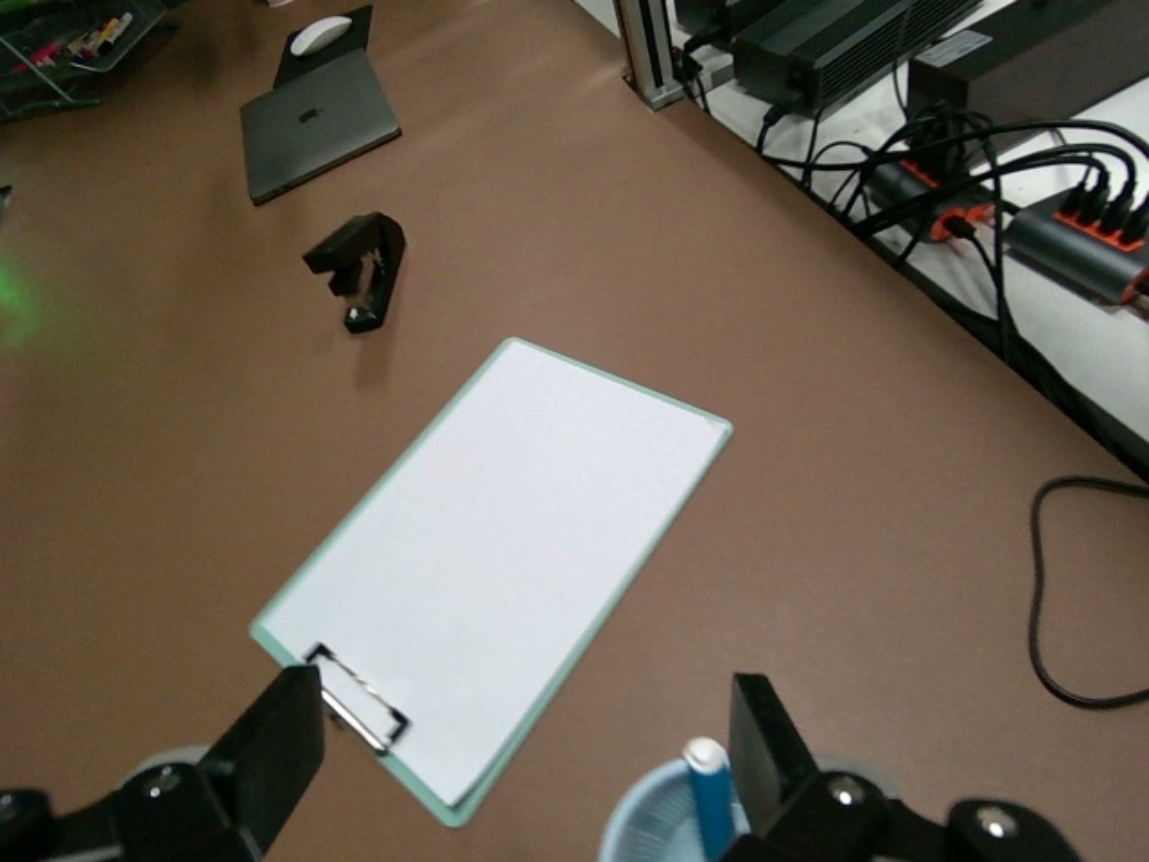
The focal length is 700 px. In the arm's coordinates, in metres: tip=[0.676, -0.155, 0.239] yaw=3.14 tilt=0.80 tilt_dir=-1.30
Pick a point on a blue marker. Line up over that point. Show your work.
Blue marker: at (708, 764)
Where the gripper would land: (650, 796)
Error right in the image ≈ 0.027 m
Error up in the image ≈ 0.006 m
Image right, in the arm's axes = (cos(yaw), sin(yaw)) = (cos(3.14), sin(3.14)) = (-1.000, 0.002)
Image up, in the arm's axes = (-sin(yaw), cos(yaw)) = (-0.002, -1.000)
Move = error right * image right + error up * image up = 0.027 * (-1.000, 0.002) + 0.006 * (-0.002, -1.000) = (-0.027, -0.006) m
Target = tip + move = (0.676, -0.155) + (-0.027, -0.006) = (0.649, -0.161) m
Distance to move = sqrt((-0.027)^2 + (-0.006)^2) = 0.028 m
Lined up before the move (within 0.02 m)? 0.028 >= 0.02, so no
